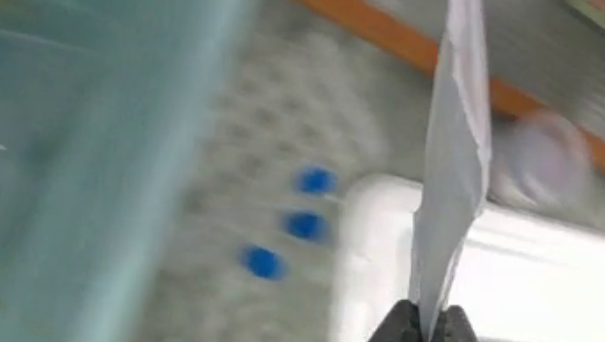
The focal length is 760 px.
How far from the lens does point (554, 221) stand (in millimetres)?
526

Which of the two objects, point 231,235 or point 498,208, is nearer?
point 231,235

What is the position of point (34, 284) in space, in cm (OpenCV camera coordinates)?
(-11.1, 4.9, 35.1)

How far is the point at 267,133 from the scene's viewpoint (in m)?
0.448

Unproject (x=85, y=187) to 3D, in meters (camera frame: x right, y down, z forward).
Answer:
(-0.086, 0.008, 0.336)

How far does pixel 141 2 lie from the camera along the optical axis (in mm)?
337

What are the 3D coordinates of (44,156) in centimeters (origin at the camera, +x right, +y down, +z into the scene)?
(-11.3, -0.6, 37.5)

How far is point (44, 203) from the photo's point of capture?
36.8 centimetres

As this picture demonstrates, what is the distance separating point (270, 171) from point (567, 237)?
8.76 inches

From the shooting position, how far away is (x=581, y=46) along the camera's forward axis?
0.579 metres

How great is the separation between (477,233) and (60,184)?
24.9 cm

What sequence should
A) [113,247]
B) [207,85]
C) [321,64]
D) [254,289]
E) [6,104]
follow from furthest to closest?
[321,64], [254,289], [6,104], [207,85], [113,247]

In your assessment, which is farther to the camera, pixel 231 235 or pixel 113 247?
pixel 231 235

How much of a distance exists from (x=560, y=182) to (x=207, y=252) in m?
0.227

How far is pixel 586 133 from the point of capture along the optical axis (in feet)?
1.772

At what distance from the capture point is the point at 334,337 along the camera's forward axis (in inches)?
17.09

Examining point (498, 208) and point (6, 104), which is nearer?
point (6, 104)

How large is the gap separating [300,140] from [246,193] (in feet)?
0.155

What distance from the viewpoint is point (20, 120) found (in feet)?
1.245

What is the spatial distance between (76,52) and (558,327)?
0.339 meters

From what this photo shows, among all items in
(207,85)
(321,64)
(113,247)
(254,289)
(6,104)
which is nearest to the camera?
(113,247)

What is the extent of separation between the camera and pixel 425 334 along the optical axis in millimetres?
120

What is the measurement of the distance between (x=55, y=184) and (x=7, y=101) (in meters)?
0.046
